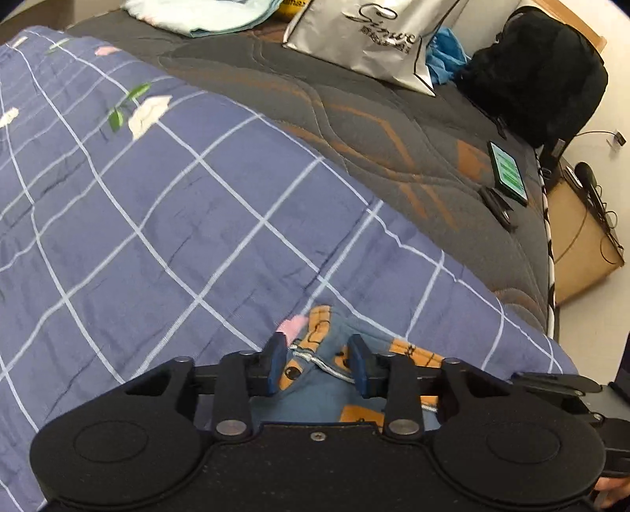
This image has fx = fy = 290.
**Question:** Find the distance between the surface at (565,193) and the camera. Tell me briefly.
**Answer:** Approximately 73.4 centimetres.

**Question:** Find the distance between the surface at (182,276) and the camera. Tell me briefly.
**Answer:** Approximately 16.7 centimetres.

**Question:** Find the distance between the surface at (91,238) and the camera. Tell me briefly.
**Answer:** Approximately 15.6 centimetres.

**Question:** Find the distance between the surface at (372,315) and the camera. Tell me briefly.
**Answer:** Approximately 19.4 centimetres.

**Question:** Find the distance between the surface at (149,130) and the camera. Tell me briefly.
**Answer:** Approximately 19.6 centimetres.

